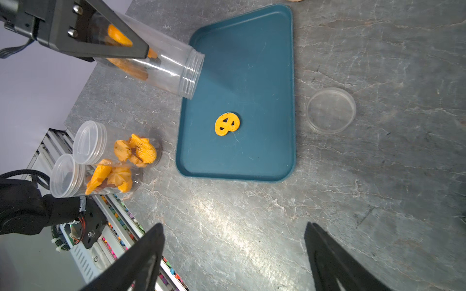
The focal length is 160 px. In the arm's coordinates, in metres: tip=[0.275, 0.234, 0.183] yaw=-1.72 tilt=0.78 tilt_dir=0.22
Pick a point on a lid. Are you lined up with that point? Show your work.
Lid: pixel (330, 108)
Going straight down, the gripper lands at: (273, 205)
Offset right in the picture ~ 0.094 m
Offset up in the picture ~ 0.135 m
Picture right, in the arm's axes = (cos(yaw), sin(yaw)) = (cos(-1.72), sin(-1.72)) = (-0.149, -0.989)
Picture up, in the arm's axes = (-sin(yaw), cos(yaw)) = (0.989, -0.149)
Move = offset right * picture right + offset up * picture up = 0.094 * (-0.149, -0.989) + 0.135 * (0.989, -0.149) = (0.120, -0.113) m
New position = tip + move = (0.275, 0.234) + (0.120, -0.113) = (0.395, 0.121) m
Distance to move = sqrt(0.120**2 + (-0.113)**2) = 0.165 m
Lined up (within 0.02 m)? 0.165 >= 0.02, so no
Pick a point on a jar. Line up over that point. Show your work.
Jar: pixel (96, 138)
Going straight down, the gripper lands at: (273, 205)
Offset right in the picture ~ -0.240 m
Offset up in the picture ~ 0.088 m
Picture right, in the arm's axes = (cos(yaw), sin(yaw)) = (cos(-1.72), sin(-1.72)) = (-0.149, -0.989)
Picture up, in the arm's axes = (-sin(yaw), cos(yaw)) = (0.989, -0.149)
Move = offset right * picture right + offset up * picture up = -0.240 * (-0.149, -0.989) + 0.088 * (0.989, -0.149) = (0.123, 0.224) m
New position = tip + move = (0.275, 0.234) + (0.123, 0.224) = (0.398, 0.458) m
Distance to move = sqrt(0.123**2 + 0.224**2) = 0.256 m
Already lined up (within 0.02 m)? 0.256 >= 0.02, so no
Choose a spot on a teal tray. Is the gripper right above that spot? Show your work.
Teal tray: pixel (246, 79)
Going straight down, the gripper lands at: (273, 205)
Offset right in the picture ~ -0.038 m
Offset up in the picture ~ 0.210 m
Picture right, in the arm's axes = (cos(yaw), sin(yaw)) = (cos(-1.72), sin(-1.72)) = (-0.149, -0.989)
Picture up, in the arm's axes = (-sin(yaw), cos(yaw)) = (0.989, -0.149)
Move = offset right * picture right + offset up * picture up = -0.038 * (-0.149, -0.989) + 0.210 * (0.989, -0.149) = (0.213, 0.006) m
New position = tip + move = (0.275, 0.234) + (0.213, 0.006) = (0.488, 0.240) m
Distance to move = sqrt(0.213**2 + 0.006**2) = 0.213 m
Lined up (within 0.02 m)? 0.213 >= 0.02, so no
